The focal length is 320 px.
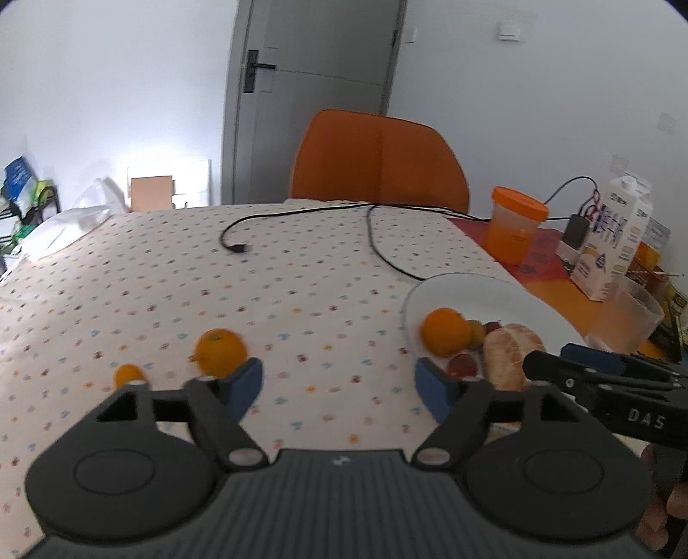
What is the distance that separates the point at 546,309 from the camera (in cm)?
30.1

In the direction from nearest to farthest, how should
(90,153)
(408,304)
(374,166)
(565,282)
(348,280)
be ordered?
1. (408,304)
2. (348,280)
3. (565,282)
4. (374,166)
5. (90,153)

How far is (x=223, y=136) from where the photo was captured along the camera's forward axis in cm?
141.0

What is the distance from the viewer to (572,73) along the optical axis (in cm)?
59.1

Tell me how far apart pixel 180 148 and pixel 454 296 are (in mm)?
1579

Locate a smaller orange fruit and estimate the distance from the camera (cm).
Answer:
[129, 373], 18.0 cm

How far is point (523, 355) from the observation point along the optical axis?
25.7 centimetres

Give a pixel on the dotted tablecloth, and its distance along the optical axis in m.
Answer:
(301, 266), 0.364 m

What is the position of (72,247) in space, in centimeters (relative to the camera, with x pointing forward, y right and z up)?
(32.2, -36.8, 5.6)

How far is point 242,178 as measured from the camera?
1.575 m

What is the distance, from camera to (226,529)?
0.038 metres

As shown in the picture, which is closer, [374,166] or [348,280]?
[348,280]

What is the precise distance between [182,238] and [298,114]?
1378 mm

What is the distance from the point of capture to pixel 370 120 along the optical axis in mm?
729

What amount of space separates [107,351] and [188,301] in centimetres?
9.5

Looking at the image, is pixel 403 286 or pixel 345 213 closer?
pixel 403 286

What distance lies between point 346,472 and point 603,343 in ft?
1.272

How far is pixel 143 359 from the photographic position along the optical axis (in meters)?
0.216

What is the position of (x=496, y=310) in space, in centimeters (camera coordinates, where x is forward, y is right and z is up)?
(31.8, 16.8, -2.5)
